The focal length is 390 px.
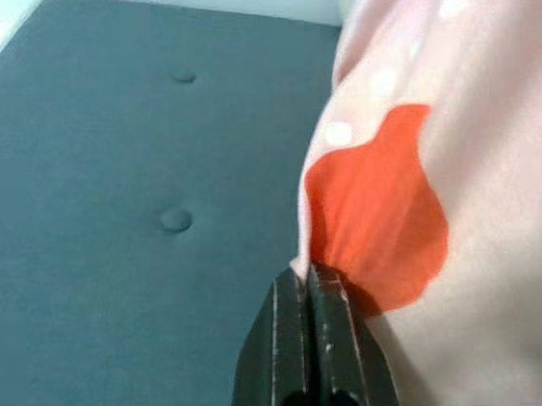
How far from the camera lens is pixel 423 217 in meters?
0.08

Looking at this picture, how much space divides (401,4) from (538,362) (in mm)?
111

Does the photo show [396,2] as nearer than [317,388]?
No

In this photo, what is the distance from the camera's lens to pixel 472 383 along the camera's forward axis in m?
0.08

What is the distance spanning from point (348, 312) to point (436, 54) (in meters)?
0.06

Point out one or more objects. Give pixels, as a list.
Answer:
- dark teal padded panel (111, 215)

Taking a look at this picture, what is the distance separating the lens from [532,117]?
7.2 cm

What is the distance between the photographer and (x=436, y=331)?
0.08 meters

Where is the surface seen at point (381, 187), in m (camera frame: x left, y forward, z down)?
(-0.024, 0.086, -0.003)

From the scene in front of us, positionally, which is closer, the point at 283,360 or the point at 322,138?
the point at 283,360

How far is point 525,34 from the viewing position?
0.236ft

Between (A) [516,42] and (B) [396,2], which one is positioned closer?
(A) [516,42]

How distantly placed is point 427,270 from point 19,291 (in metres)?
0.24

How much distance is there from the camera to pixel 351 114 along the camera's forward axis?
0.383 feet

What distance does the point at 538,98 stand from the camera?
7.2 cm

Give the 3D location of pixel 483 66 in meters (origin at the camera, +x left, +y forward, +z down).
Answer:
(-0.041, 0.074, -0.026)

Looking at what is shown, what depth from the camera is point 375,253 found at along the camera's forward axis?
9.1 centimetres
